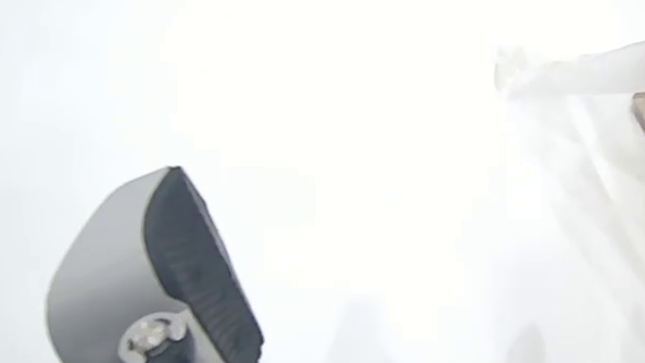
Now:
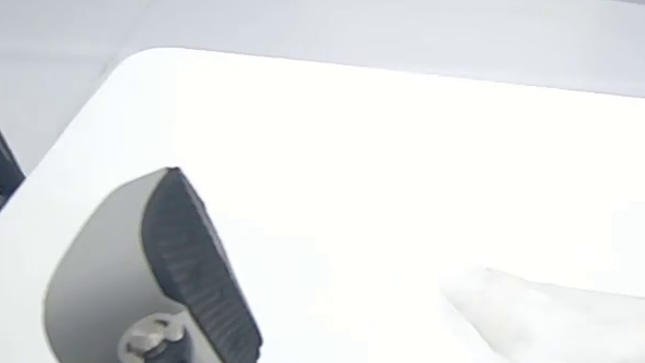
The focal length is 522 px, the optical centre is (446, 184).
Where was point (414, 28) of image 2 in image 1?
out of view
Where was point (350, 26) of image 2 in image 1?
out of view
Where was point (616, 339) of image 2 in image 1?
[473, 246]
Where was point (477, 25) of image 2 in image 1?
out of view
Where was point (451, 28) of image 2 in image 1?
out of view
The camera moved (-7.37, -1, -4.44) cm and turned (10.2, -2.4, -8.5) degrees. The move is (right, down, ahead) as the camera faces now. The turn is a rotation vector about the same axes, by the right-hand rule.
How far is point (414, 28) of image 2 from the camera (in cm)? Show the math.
In image 1: out of view, so can't triangulate
Depth by eye ~ 178.0 cm
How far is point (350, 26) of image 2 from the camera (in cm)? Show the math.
In image 1: out of view, so can't triangulate
Depth by eye ~ 172.0 cm
